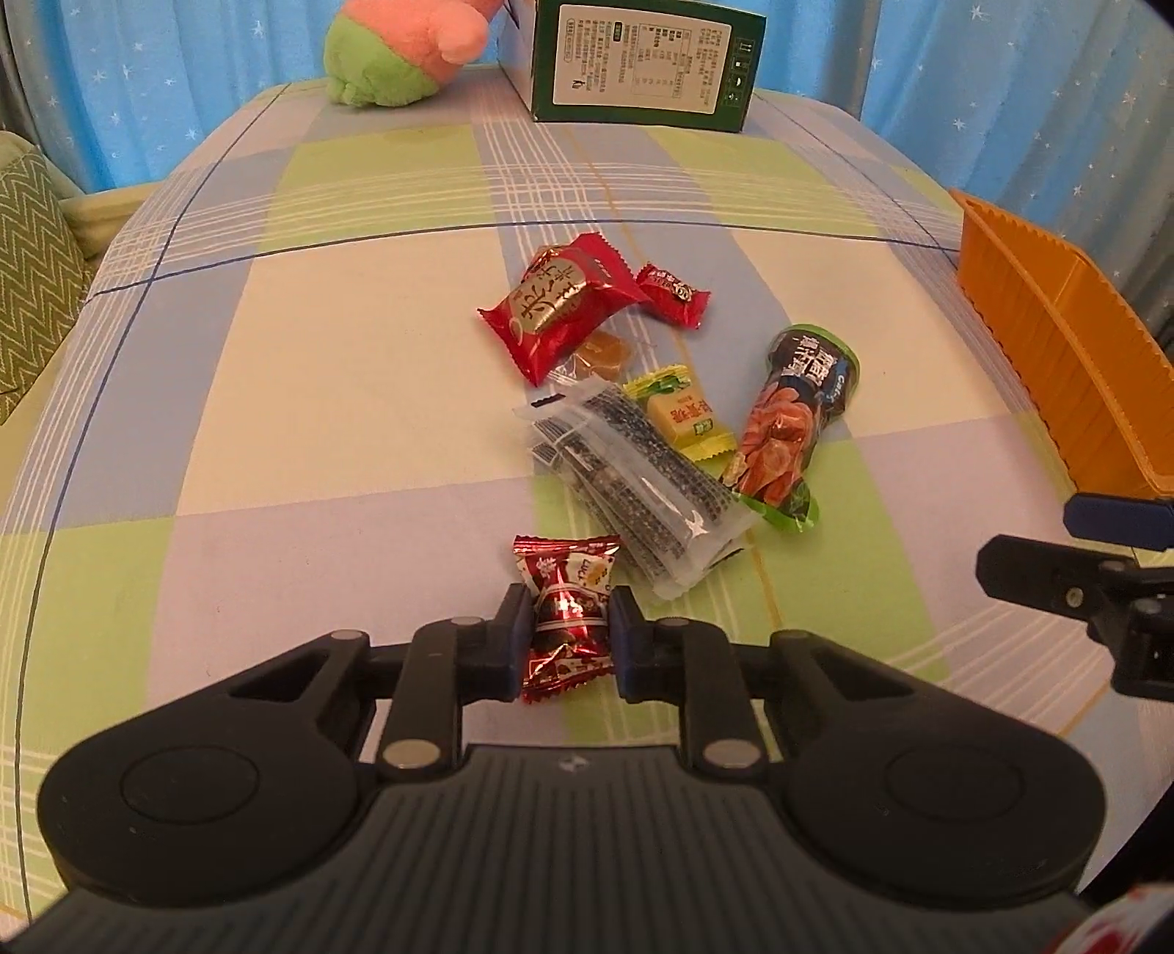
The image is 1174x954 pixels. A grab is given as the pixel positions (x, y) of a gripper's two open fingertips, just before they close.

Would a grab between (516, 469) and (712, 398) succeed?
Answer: Yes

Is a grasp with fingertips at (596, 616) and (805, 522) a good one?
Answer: No

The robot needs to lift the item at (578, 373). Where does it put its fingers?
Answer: [[533, 480], [712, 390]]

